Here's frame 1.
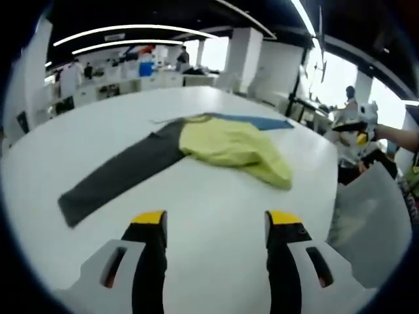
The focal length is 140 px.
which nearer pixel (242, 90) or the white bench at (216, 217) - the white bench at (216, 217)
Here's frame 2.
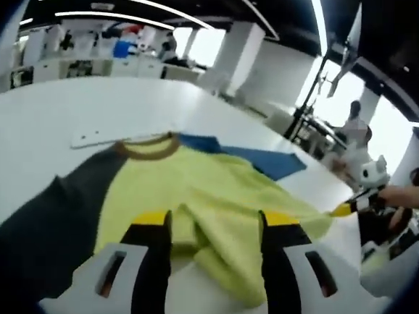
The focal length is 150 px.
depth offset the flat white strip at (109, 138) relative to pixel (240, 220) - 5 centimeters
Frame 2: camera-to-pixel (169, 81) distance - 85 centimeters
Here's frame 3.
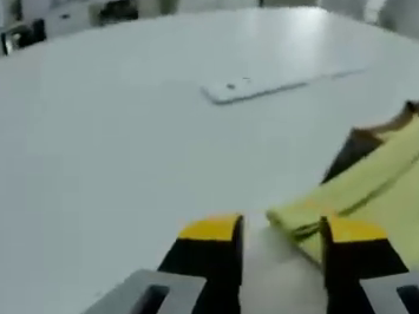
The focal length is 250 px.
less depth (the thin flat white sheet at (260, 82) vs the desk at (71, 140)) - the desk
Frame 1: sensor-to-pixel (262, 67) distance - 411 centimeters
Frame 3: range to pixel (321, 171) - 20 centimeters
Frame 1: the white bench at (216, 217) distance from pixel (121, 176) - 20 centimeters
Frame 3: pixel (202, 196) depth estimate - 20 centimeters
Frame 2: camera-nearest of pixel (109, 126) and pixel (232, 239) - pixel (232, 239)
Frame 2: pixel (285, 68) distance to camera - 365 centimeters
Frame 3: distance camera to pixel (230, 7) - 200 centimeters
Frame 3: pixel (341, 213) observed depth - 15 centimeters
